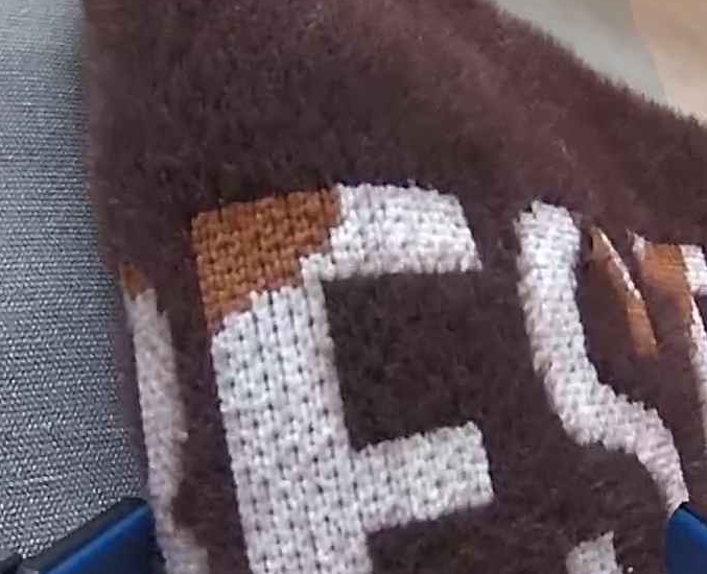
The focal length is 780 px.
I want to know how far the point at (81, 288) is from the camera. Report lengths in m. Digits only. 0.178
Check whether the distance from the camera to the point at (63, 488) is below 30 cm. yes
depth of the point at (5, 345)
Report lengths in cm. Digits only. 16.2
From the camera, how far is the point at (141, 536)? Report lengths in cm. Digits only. 12.5
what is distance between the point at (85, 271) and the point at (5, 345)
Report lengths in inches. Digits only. 1.1
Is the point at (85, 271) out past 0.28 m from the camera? no
